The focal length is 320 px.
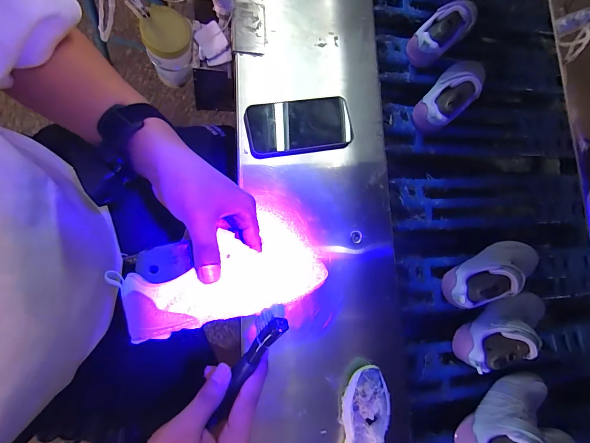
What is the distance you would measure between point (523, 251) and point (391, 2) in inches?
21.33

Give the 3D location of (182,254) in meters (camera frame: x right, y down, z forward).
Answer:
(-0.102, 0.029, 0.293)

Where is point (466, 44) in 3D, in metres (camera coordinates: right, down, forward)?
(0.344, -0.357, 0.625)

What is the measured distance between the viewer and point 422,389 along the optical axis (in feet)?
1.752

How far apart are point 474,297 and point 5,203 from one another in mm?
593

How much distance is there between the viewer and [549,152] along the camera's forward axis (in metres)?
0.663

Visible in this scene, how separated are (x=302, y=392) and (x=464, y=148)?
0.522 meters

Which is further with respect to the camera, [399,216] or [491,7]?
[491,7]

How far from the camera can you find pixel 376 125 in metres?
0.536

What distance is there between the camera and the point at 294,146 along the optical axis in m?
0.485

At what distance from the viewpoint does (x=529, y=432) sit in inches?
19.05

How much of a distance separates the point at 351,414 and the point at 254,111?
1.483 ft

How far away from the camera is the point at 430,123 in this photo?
547 millimetres

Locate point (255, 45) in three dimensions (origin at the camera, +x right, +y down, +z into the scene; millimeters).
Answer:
(-63, -284, 503)

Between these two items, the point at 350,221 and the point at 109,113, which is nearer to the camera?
the point at 109,113

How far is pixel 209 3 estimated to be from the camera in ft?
1.837

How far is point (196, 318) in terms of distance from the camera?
0.273 m

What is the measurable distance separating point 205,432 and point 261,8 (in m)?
0.578

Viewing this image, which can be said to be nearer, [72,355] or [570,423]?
[72,355]

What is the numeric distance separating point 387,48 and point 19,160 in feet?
1.966

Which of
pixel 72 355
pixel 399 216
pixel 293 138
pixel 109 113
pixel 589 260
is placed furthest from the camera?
pixel 589 260

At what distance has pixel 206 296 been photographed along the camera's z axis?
280 mm

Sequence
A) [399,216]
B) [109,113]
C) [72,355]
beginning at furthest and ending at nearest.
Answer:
1. [399,216]
2. [72,355]
3. [109,113]
